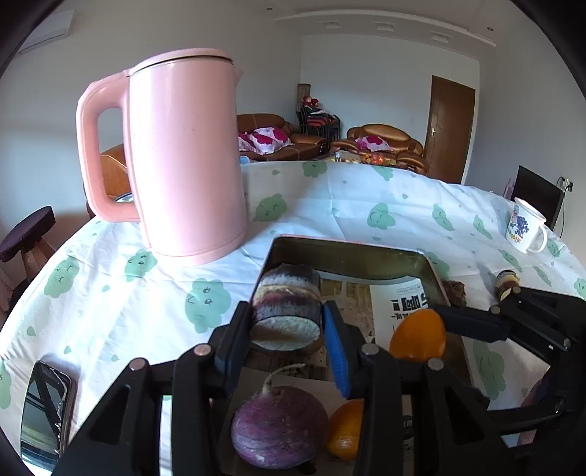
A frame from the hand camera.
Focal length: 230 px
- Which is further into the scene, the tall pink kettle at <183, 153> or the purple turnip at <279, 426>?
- the tall pink kettle
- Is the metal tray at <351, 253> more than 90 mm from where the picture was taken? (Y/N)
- Y
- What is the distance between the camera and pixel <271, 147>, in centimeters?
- 248.9 cm
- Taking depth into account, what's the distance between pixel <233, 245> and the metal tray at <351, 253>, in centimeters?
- 13.7 cm
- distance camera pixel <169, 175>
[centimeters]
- 18.4 cm
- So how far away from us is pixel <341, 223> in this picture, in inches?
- 12.6 in
